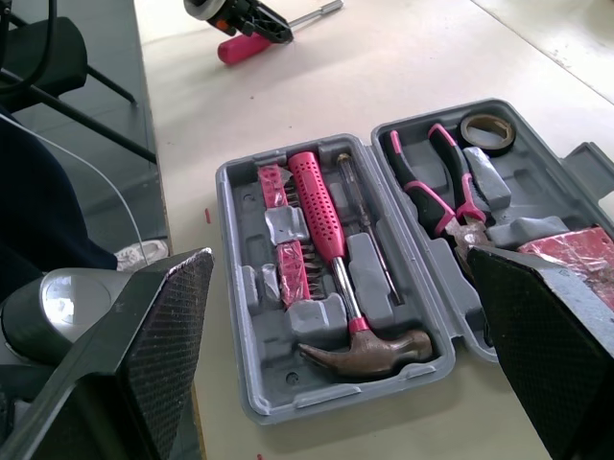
Give the 3D distance separating pixel (10,336) and the dark tape roll at (486,146). Tell me briefly.
=> Roughly 42.8cm.
Check which of the hammer at (320,225) and pixel (491,122) is farther from the camera. Tell me briefly.
=> Pixel (491,122) is the farther one.
Quick one: how much further out is pixel (10,336) than pixel (476,420)? Tell me briefly.
=> Around 11.8cm, I think.
Is pixel (176,286) at less than 4.7cm from the camera?
=> Nope.
